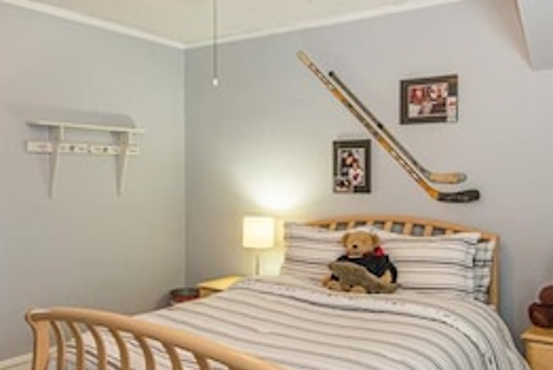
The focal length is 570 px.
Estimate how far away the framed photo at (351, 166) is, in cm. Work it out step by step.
Edges: (351, 139), (351, 194)
Actual span ≈ 37.3 cm
Span in the image = 194 − 139 = 55 px
Depth = focal length × actual span ÷ span in the image = 570 × 37.3 ÷ 55 = 386.6 cm
